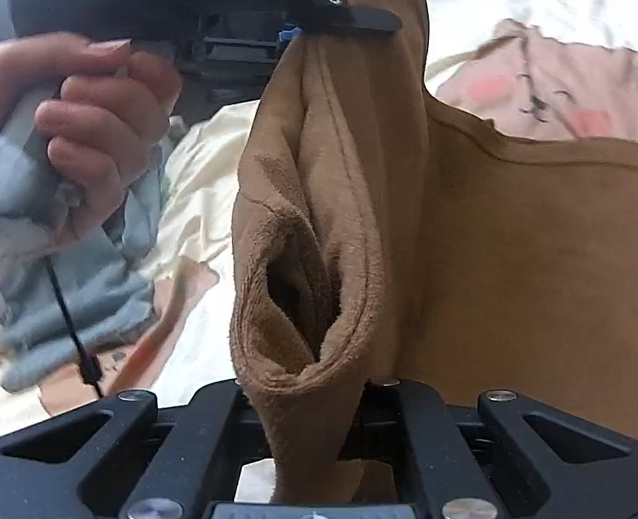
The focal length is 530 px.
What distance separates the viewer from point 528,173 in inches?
12.47

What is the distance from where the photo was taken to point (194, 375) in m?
0.381

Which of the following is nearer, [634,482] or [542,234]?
[634,482]

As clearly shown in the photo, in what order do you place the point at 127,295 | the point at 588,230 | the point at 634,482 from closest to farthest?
the point at 634,482, the point at 588,230, the point at 127,295

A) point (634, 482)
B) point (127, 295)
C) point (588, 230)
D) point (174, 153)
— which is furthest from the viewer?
point (174, 153)

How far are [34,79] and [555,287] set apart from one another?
0.882 feet

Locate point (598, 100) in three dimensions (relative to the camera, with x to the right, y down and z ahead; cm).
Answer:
(20.7, -11.5, 34.3)

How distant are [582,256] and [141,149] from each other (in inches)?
8.91

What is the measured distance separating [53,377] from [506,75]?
20.12 inches

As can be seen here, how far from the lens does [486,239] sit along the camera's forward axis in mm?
303

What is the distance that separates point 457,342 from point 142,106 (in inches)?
7.49

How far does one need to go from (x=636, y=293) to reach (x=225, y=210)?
37.8 centimetres

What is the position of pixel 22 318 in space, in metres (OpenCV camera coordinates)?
(-0.340, 0.071, 0.545)

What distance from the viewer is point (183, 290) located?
1.511ft

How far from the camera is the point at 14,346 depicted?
542 millimetres

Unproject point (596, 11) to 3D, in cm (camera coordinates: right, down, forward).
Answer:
(25.8, -22.7, 40.7)

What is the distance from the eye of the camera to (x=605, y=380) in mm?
216

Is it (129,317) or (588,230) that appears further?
(129,317)

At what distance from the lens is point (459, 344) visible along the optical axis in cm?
26.8

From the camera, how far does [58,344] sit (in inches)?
19.76

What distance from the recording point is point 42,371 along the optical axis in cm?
48.9

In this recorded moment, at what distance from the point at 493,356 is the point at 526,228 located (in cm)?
8.3

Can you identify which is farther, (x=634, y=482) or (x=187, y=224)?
(x=187, y=224)
